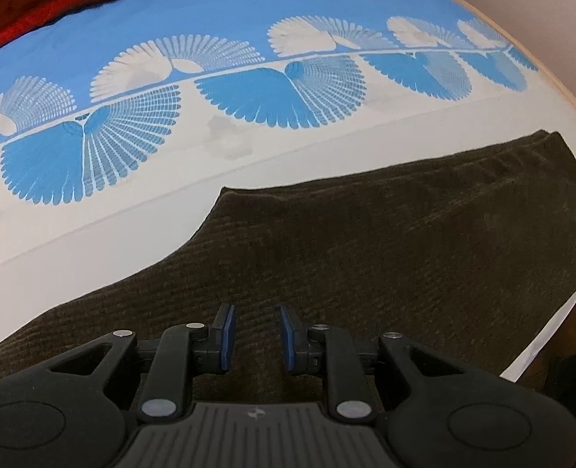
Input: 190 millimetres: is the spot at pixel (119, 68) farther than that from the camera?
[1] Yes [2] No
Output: 1
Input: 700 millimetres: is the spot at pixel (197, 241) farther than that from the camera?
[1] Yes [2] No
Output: 2
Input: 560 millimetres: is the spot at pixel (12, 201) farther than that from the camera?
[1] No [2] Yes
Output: 1
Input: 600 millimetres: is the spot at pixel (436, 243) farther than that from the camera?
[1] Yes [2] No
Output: 2
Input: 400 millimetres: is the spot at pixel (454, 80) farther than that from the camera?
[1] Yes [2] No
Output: 1
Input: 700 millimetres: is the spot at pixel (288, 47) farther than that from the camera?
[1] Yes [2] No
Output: 2
